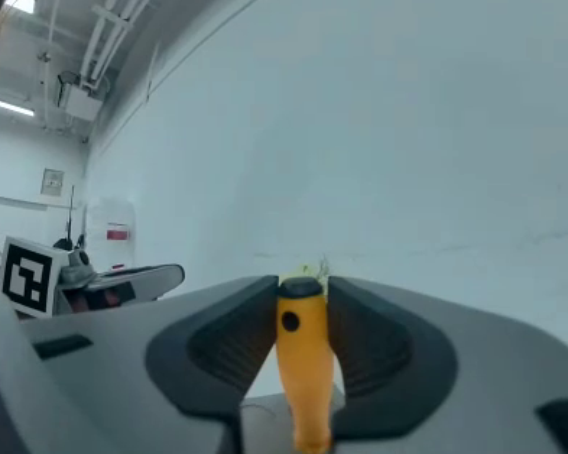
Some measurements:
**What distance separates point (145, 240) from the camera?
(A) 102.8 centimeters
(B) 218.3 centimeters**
A

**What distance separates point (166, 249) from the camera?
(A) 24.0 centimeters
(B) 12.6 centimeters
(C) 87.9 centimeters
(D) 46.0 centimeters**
C

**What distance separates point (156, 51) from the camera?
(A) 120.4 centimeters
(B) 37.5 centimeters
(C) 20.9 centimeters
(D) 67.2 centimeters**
A

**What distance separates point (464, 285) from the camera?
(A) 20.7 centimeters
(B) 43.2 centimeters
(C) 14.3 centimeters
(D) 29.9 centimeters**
D

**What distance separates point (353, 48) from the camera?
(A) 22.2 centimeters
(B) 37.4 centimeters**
B

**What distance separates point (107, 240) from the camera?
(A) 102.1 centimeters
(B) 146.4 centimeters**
A

